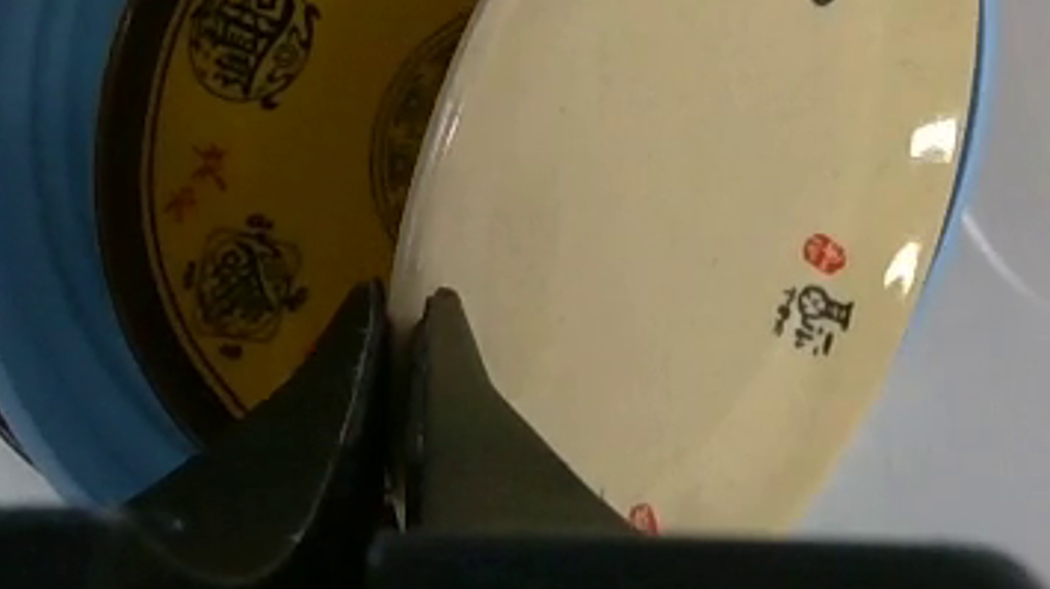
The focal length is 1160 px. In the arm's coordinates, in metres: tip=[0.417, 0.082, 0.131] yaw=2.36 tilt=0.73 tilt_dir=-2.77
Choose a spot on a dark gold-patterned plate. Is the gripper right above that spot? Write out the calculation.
Dark gold-patterned plate: pixel (288, 90)
Spot straight below the gripper: (318, 211)
Offset right in the picture ≈ -0.006 m
Offset up in the picture ≈ 0.021 m
Picture right, in the arm's axes = (cos(yaw), sin(yaw)) = (cos(2.36), sin(2.36)) = (-0.710, 0.704)
Picture up, in the arm's axes = (-sin(yaw), cos(yaw)) = (-0.704, -0.710)
Move = offset right × picture right + offset up × picture up = -0.006 × (-0.710, 0.704) + 0.021 × (-0.704, -0.710) = (-0.011, -0.019) m
Target = tip + move = (0.417, 0.082) + (-0.011, -0.019) = (0.406, 0.063) m
Length of the move = √((-0.011)² + (-0.019)²) = 0.022 m
Lined up (within 0.02 m)? 0.022 ≥ 0.02, so no
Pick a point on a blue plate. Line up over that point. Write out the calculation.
Blue plate: pixel (60, 45)
Spot straight below the gripper: (318, 211)
Offset right in the picture ≈ -0.040 m
Offset up in the picture ≈ 0.031 m
Picture right, in the arm's axes = (cos(yaw), sin(yaw)) = (cos(2.36), sin(2.36)) = (-0.710, 0.704)
Picture up, in the arm's axes = (-sin(yaw), cos(yaw)) = (-0.704, -0.710)
Move = offset right × picture right + offset up × picture up = -0.040 × (-0.710, 0.704) + 0.031 × (-0.704, -0.710) = (0.007, -0.050) m
Target = tip + move = (0.417, 0.082) + (0.007, -0.050) = (0.424, 0.032) m
Length of the move = √(0.007² + (-0.050)²) = 0.050 m
Lined up already (within 0.02 m)? 0.050 ≥ 0.02, so no
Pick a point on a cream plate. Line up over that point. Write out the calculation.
Cream plate: pixel (726, 134)
Spot straight below the gripper: (318, 211)
Offset right in the picture ≈ 0.068 m
Offset up in the picture ≈ 0.012 m
Picture right, in the arm's axes = (cos(yaw), sin(yaw)) = (cos(2.36), sin(2.36)) = (-0.710, 0.704)
Picture up, in the arm's axes = (-sin(yaw), cos(yaw)) = (-0.704, -0.710)
Move = offset right × picture right + offset up × picture up = 0.068 × (-0.710, 0.704) + 0.012 × (-0.704, -0.710) = (-0.057, 0.039) m
Target = tip + move = (0.417, 0.082) + (-0.057, 0.039) = (0.360, 0.121) m
Length of the move = √((-0.057)² + 0.039²) = 0.069 m
Lined up already (within 0.02 m)? 0.069 ≥ 0.02, so no
